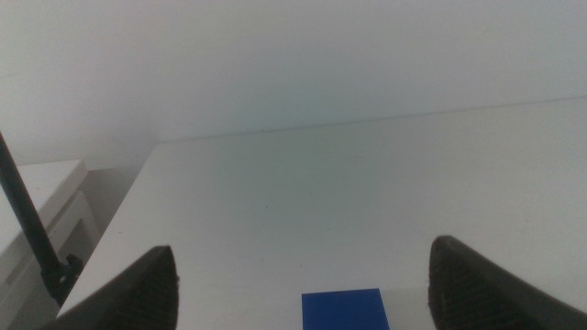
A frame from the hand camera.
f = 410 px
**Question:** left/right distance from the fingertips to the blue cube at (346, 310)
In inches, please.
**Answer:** 1.1 inches right

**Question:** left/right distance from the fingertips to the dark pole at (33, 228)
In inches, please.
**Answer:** 11.3 inches left

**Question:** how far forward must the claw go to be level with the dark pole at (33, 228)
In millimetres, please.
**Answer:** 300 millimetres

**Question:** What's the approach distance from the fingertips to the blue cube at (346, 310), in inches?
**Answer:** 4.2 inches

